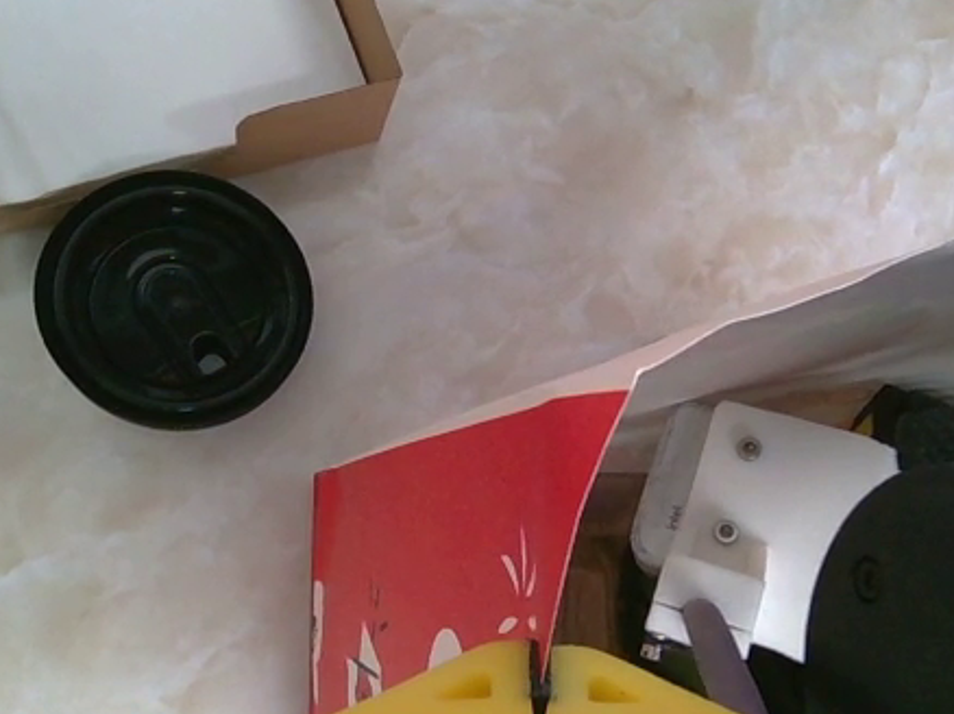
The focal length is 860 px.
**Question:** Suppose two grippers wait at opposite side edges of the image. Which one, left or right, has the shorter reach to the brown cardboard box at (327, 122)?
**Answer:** Left.

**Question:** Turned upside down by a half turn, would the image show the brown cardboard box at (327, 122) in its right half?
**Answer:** Yes.

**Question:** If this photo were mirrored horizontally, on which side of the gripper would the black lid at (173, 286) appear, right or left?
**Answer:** Right.

